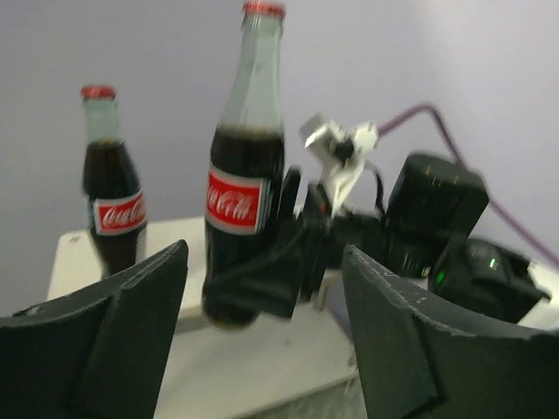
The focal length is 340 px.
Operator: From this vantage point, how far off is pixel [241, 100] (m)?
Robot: 0.241
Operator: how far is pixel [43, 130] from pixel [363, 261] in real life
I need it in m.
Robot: 0.572
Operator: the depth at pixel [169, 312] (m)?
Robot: 0.126
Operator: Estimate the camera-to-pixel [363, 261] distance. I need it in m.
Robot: 0.123
